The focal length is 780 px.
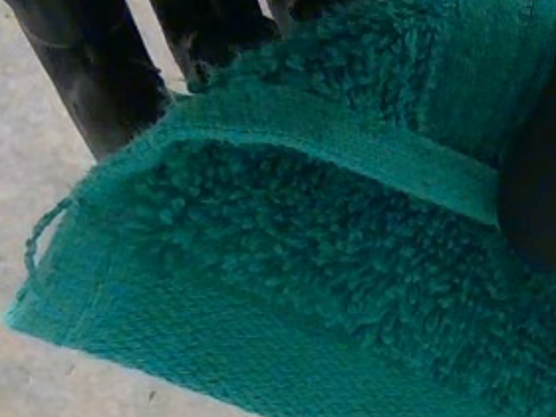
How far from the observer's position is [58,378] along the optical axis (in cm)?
63.6

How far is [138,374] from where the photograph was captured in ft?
2.12

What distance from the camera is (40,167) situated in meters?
0.64

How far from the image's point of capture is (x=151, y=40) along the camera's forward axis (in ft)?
2.16

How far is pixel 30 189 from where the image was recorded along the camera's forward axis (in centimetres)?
63.7

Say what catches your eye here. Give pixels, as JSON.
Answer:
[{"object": "towel", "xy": [372, 342]}]

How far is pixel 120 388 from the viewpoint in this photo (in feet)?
2.12
